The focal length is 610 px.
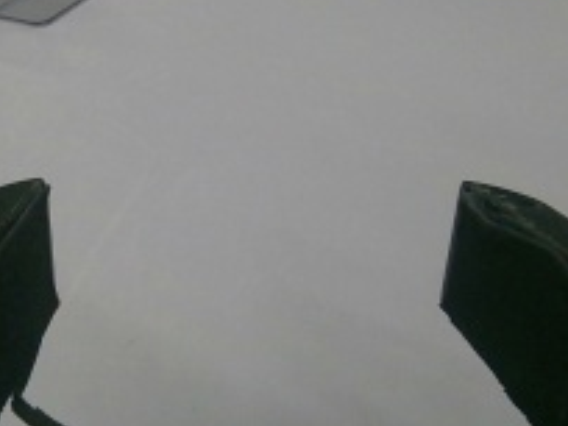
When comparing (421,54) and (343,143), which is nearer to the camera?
(343,143)

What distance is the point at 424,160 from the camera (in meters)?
0.244

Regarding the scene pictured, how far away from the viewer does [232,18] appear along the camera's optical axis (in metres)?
0.336

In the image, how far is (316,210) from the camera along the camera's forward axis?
0.222 meters

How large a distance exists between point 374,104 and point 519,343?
190 mm

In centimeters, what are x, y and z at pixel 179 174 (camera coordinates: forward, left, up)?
(23.7, 4.2, 1.6)

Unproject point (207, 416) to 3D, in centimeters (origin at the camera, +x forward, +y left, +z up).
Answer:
(16.3, 2.1, -5.5)

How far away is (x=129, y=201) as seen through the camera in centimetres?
22.5

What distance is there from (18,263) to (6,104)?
0.725 ft

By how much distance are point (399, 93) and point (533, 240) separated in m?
0.199

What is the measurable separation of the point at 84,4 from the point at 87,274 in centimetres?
21.9

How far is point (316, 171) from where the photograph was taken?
23.9cm

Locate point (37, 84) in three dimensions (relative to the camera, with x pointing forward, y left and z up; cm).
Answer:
(28.6, 12.2, 6.4)

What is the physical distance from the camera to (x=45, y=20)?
0.330m

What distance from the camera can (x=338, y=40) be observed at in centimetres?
31.6

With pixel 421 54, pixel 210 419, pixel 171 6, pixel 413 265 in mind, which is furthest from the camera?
pixel 171 6

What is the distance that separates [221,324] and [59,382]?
5.1cm

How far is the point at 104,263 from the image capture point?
7.97 inches

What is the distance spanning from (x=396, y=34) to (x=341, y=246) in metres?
0.154

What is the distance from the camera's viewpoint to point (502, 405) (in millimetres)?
168

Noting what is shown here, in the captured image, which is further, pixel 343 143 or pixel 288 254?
pixel 343 143

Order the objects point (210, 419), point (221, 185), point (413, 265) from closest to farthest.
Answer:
1. point (210, 419)
2. point (413, 265)
3. point (221, 185)

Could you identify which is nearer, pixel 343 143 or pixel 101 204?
pixel 101 204
